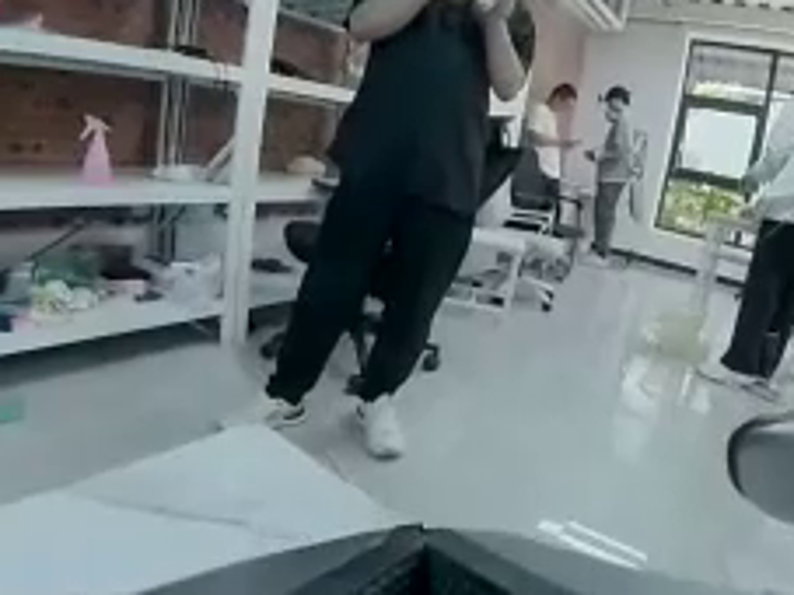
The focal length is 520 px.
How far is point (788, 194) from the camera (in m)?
2.090
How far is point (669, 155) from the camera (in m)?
5.235
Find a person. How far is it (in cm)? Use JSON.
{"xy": [421, 152], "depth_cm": 121.1}
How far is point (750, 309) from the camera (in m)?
2.282
